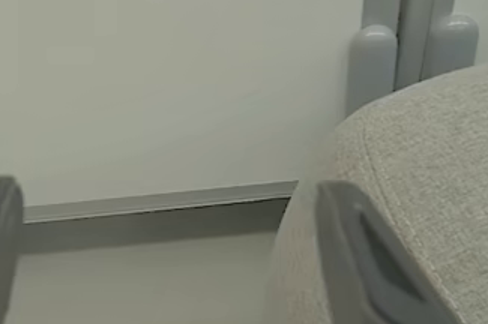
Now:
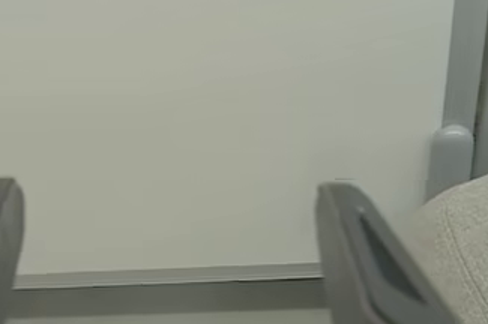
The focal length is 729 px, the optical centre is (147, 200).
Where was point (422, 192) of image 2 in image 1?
[339, 109]
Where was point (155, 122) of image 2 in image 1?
[29, 35]
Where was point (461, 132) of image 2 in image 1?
[383, 34]
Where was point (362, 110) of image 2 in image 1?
[270, 12]
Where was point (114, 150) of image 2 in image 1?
out of view
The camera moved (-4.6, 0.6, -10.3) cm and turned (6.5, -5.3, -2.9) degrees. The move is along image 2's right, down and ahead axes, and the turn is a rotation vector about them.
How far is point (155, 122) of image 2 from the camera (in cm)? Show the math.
In image 1: (29, 35)
Lens distortion: small
Without the rotation = (29, 35) rotated by (-6.5, 5.3, 2.9) degrees = (105, 117)
Disparity in x = 105 - 155 = -50 px
Pixels from centre = 105 - 147 = -42 px
Depth = (focal length * move right - pixels from centre * move ahead) / disparity = (729 * (-4.6) - (-42) * (-10.3)) / (-50) = (-3353.4 - 432.6) / (-50) = -3786 / (-50) = 75.7 cm
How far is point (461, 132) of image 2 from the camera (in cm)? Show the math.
In image 1: (383, 34)
Lens distortion: small
Without the rotation = (383, 34) rotated by (-6.5, 5.3, 2.9) degrees = (461, 129)
Disparity in y = 129 - 132 = -3 px, too small to triangulate
Depth ≈ 72.7 cm
